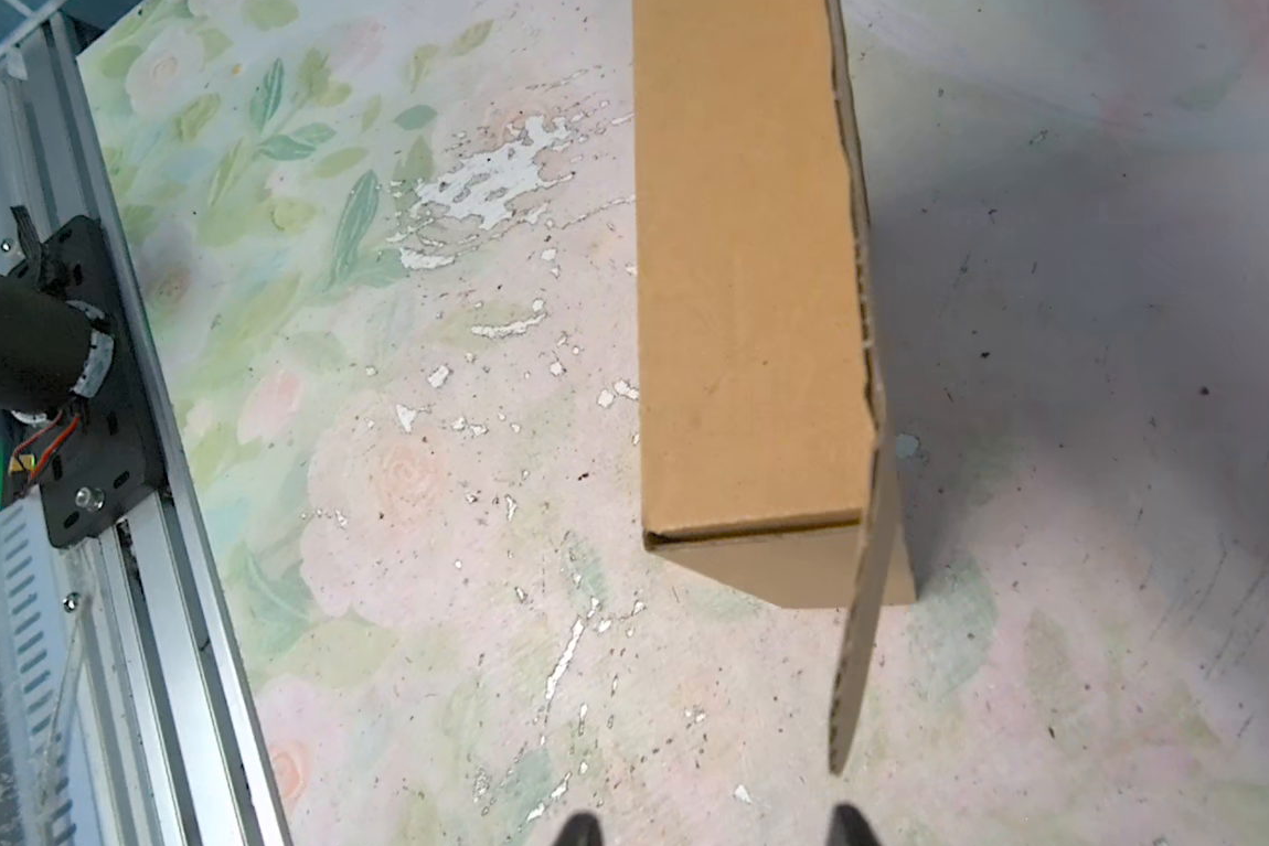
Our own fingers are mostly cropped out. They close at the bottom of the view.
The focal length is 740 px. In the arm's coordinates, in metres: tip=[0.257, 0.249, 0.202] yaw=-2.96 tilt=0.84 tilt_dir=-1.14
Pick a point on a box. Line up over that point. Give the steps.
Box: pixel (742, 246)
Spot straight below the gripper: (839, 754)
Error right in the picture ≈ 0.000 m
Error up in the picture ≈ 0.102 m
Picture right, in the arm's axes = (cos(yaw), sin(yaw)) = (cos(-2.96), sin(-2.96)) = (-0.984, -0.181)
Picture up, in the arm's axes = (-sin(yaw), cos(yaw)) = (0.181, -0.984)
Move = error right * picture right + error up * picture up = 0.000 * (-0.984, -0.181) + 0.102 * (0.181, -0.984) = (0.018, -0.100) m
New position = tip + move = (0.257, 0.249) + (0.018, -0.100) = (0.275, 0.149) m
Length of the move = sqrt(0.018^2 + (-0.100)^2) = 0.102 m
Lined up to begin with (within 0.02 m)? 0.102 >= 0.02, so no
